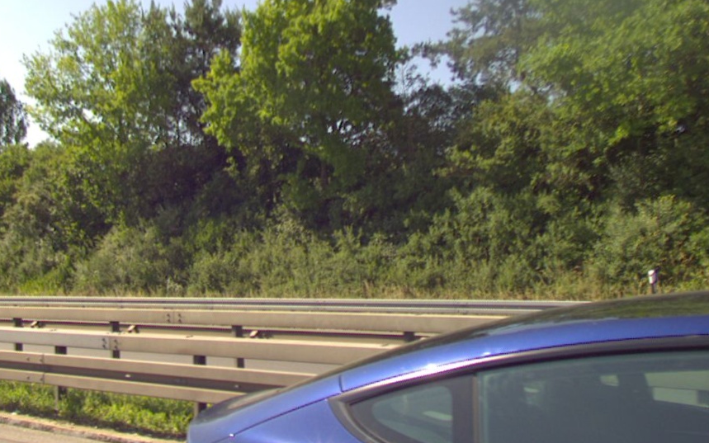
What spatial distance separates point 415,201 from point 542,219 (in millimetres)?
4206

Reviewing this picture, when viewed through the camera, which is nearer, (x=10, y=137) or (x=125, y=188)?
(x=125, y=188)

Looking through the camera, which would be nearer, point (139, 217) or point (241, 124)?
point (241, 124)

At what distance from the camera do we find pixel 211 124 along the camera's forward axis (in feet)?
104

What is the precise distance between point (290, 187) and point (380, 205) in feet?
13.0

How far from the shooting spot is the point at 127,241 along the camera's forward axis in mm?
33620

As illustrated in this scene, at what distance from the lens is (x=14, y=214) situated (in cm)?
3824

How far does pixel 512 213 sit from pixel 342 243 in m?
6.22

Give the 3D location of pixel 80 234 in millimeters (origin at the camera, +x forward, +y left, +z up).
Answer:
(37099, 12764, -538)

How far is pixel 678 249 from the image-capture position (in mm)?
22906

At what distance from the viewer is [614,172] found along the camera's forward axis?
25042 millimetres

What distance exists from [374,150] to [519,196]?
7.41m

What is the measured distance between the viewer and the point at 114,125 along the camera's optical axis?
1484 inches

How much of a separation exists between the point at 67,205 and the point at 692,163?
1045 inches

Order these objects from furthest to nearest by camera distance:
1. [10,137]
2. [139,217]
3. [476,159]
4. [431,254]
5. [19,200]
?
1. [10,137]
2. [19,200]
3. [139,217]
4. [476,159]
5. [431,254]

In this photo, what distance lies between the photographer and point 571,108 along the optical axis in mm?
26856

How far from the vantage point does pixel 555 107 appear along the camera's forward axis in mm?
27518

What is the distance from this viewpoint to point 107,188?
119 feet

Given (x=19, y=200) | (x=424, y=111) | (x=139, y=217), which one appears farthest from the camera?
(x=19, y=200)

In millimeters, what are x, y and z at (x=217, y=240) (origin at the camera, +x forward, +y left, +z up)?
(31248, 5268, -691)

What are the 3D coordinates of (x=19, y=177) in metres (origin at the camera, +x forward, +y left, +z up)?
(42.28, 17.99, 2.40)

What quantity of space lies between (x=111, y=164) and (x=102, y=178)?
2305 millimetres
